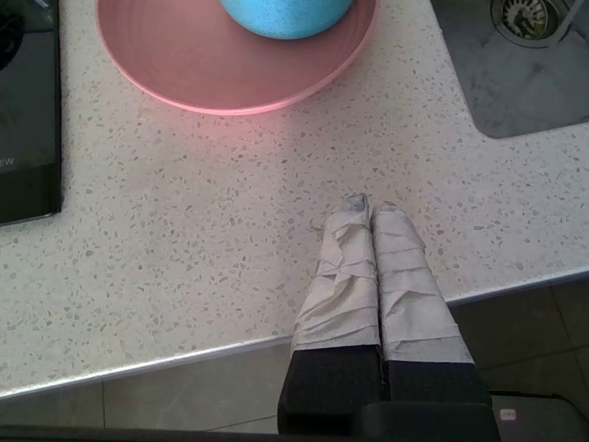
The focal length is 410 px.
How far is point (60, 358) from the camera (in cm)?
25.1
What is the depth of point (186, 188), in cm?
28.2
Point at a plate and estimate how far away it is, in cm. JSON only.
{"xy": [225, 69], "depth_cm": 30.1}
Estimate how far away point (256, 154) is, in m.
0.29
